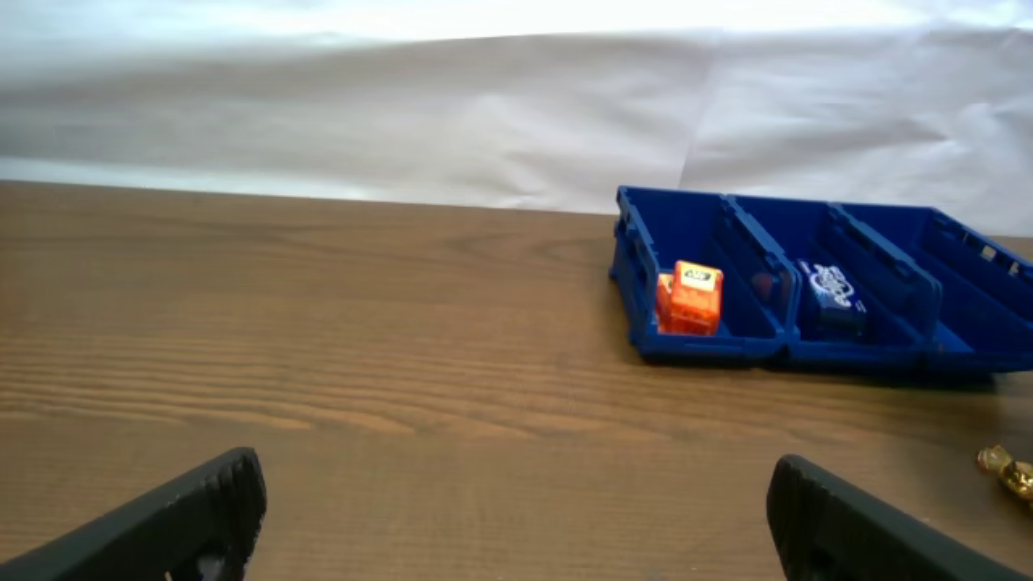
In normalised coordinates running from -1 at the left edge to +1 at the right edge, is the gold candy at <995, 462>'s horizontal coordinate negative or positive? positive
Sliding the gold candy at <995, 462> straight sideways out of the frame, which way is the longer trip, right or left? left
